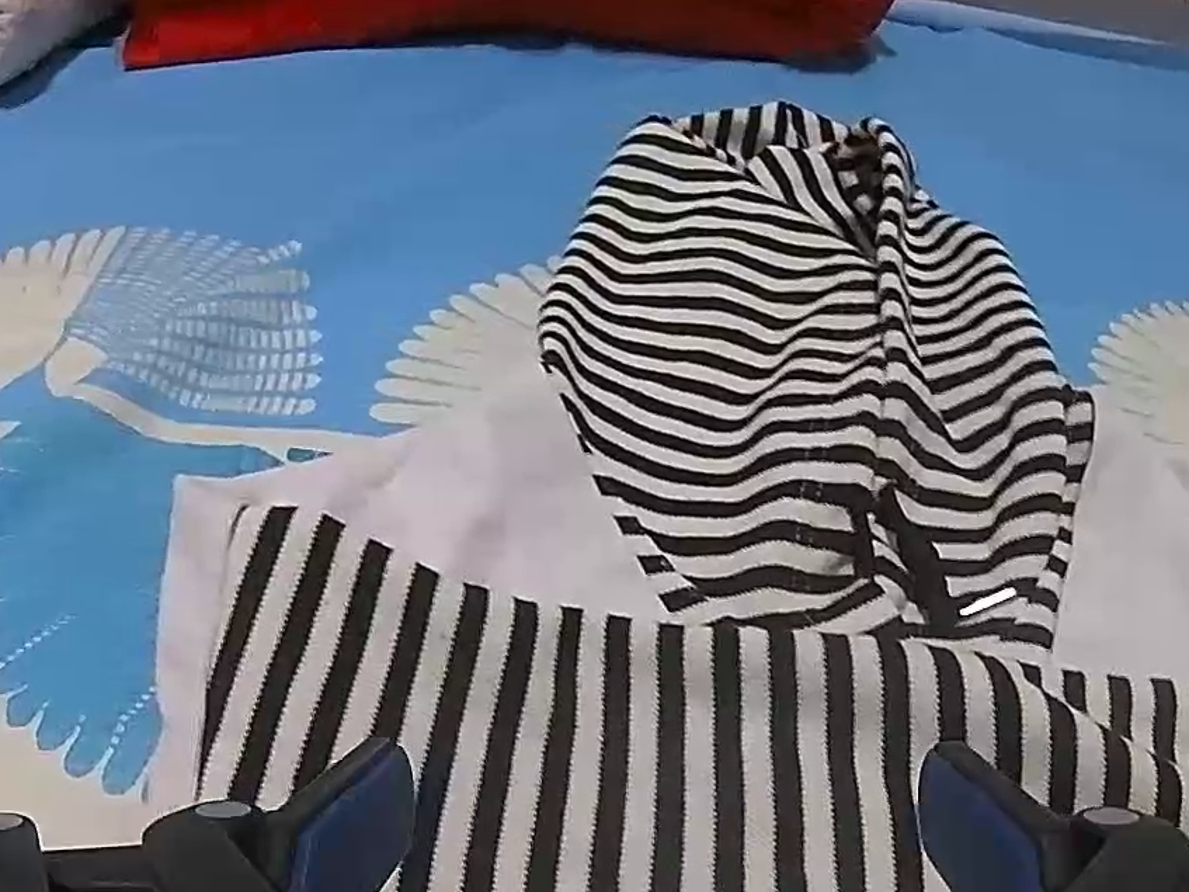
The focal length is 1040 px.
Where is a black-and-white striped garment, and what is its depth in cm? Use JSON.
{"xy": [823, 402], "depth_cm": 37.4}
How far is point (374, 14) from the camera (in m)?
0.655
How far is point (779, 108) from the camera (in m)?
0.538
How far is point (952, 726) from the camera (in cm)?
28.7
